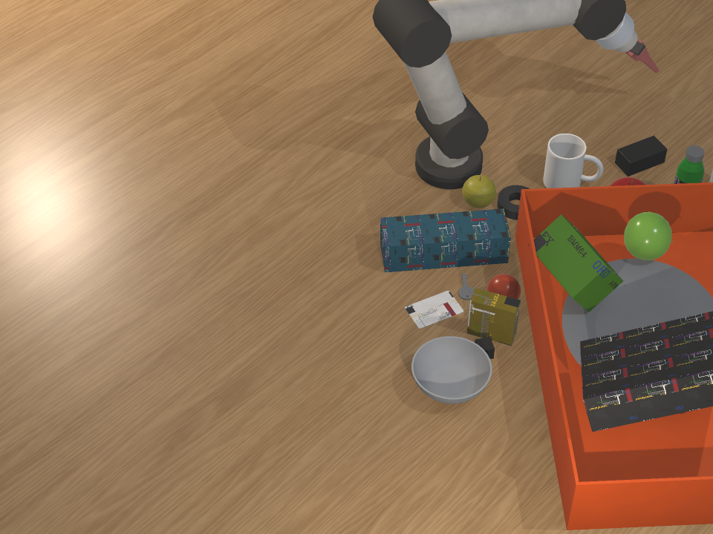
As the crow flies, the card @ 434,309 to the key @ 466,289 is 0.07 m.
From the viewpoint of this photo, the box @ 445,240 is 2.42 m away.
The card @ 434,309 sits 2.40 m from the camera.
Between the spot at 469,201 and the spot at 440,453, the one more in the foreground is the spot at 440,453.
